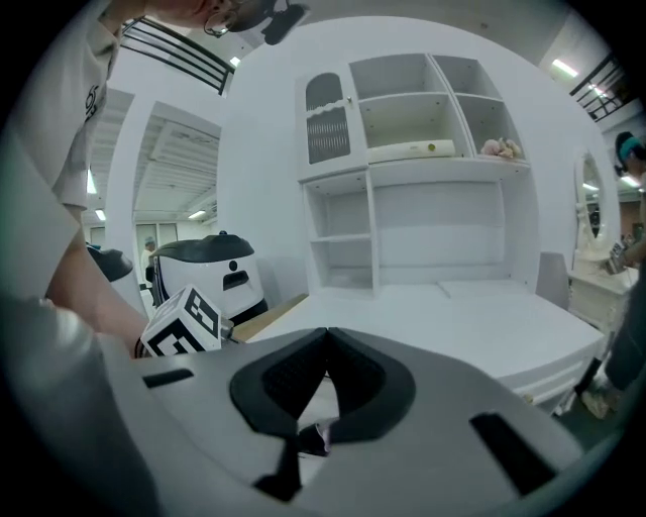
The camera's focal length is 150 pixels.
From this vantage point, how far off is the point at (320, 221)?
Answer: It's 737 mm away.
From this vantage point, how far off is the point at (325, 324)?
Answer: It's 424 mm away.
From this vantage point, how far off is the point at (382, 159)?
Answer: It's 470 mm away.
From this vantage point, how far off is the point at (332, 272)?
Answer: It's 853 mm away.
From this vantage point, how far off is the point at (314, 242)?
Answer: It's 675 mm away.
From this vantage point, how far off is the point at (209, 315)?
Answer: It's 162 mm away.
